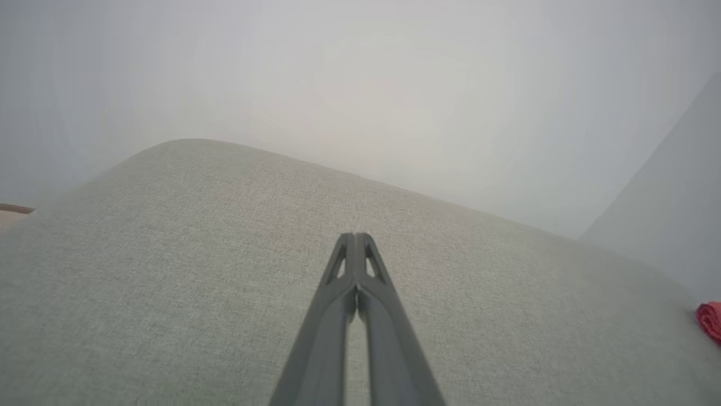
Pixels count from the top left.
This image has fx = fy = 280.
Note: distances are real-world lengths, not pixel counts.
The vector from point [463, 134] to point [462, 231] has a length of 31.4 centimeters.
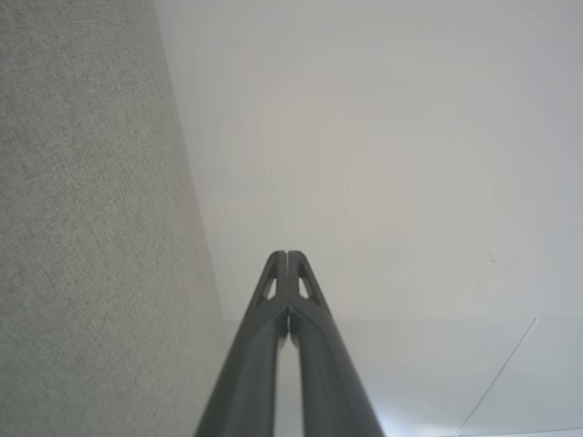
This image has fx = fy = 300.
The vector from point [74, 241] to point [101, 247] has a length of 2.4 centimeters.
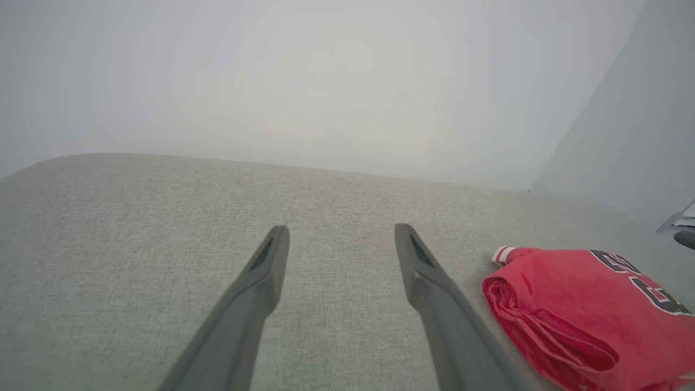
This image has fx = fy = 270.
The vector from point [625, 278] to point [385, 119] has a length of 43.8 centimeters.
